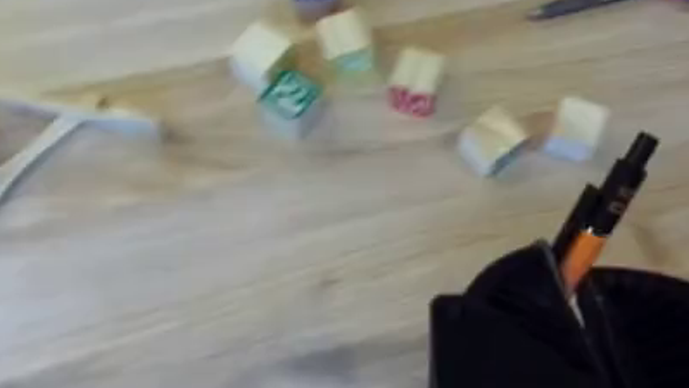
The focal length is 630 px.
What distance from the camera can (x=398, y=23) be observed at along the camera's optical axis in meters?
0.473

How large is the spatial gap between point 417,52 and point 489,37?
67 millimetres

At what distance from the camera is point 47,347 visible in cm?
39.9

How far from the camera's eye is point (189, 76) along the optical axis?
467 millimetres

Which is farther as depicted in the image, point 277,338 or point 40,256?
point 40,256

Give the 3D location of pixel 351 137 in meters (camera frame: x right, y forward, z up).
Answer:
(0.006, 0.440, 0.039)

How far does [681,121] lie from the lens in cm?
42.7

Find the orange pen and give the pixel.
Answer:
(603, 212)

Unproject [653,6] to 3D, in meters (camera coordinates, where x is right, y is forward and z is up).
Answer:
(0.235, 0.464, 0.143)

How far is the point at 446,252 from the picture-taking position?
40.4 cm

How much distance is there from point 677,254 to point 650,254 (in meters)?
0.019

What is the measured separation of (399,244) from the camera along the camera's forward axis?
40.9 cm

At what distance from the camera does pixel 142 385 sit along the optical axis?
386mm

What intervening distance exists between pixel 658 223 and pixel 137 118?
358 mm

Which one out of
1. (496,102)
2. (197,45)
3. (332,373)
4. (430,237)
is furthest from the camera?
(197,45)

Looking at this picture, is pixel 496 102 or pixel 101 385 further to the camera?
pixel 496 102

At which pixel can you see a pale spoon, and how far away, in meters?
(30, 152), 0.448 meters

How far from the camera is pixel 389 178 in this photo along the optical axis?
0.427 metres

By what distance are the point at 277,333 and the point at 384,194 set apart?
4.51 inches
